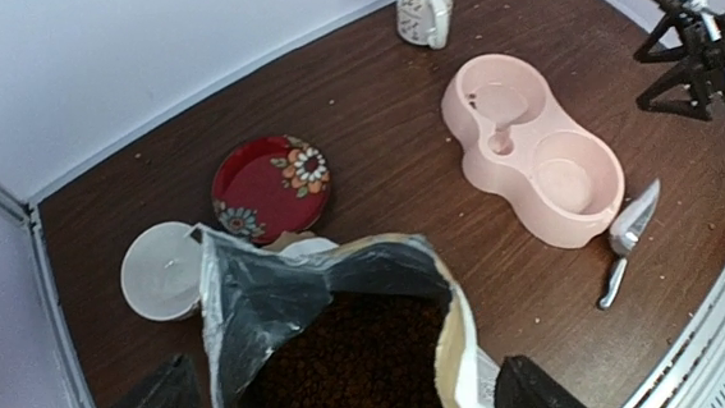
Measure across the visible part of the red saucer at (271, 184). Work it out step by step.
True size ≈ 15.5 cm
Edge pixels: (215, 208), (327, 167)
Size in pixels = √((327 - 215)² + (208 - 167)²) = 119 px
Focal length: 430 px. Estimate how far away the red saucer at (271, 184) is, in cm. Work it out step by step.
Depth = focal length · true size / size in pixels = 430 · 15.5 / 119 = 56.0 cm
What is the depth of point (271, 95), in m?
0.654
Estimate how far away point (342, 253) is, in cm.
18.2
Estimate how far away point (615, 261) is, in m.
0.460
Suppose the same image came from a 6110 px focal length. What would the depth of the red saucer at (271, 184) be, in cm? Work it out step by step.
Depth = focal length · true size / size in pixels = 6110 · 15.5 / 119 = 795.8 cm
